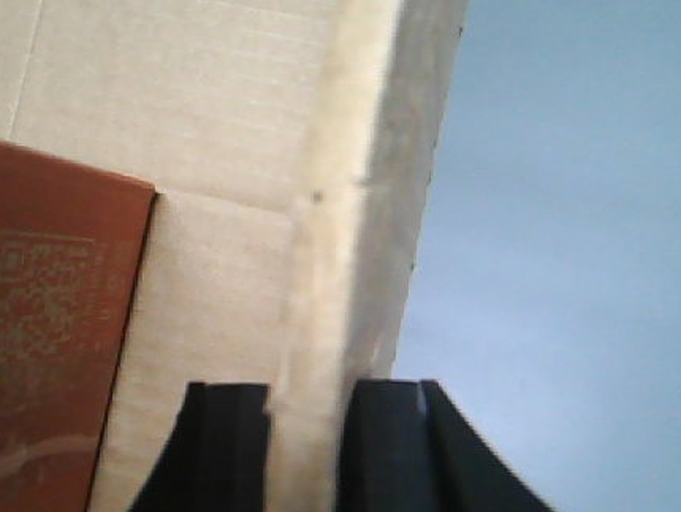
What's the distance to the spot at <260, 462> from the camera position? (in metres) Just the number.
0.096
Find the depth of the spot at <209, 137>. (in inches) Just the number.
10.6
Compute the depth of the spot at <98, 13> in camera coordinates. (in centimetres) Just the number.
27.5
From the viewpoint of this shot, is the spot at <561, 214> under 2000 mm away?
Yes.
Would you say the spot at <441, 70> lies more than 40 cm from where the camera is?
No.
